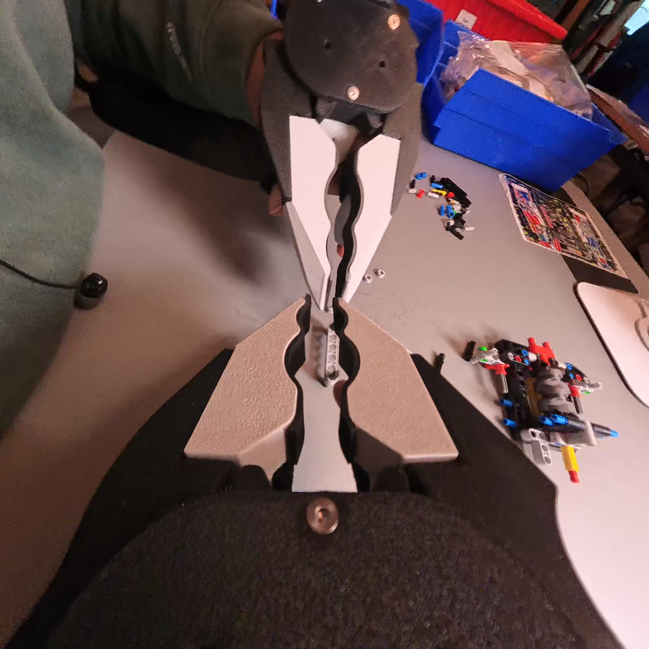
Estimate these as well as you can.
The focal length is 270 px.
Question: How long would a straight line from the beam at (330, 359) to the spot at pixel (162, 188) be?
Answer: Around 20 centimetres.

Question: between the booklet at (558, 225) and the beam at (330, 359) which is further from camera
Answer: The booklet.

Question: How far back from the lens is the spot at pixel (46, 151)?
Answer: Around 16 centimetres.

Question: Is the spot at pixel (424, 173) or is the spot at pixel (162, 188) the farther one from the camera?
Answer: The spot at pixel (424, 173).

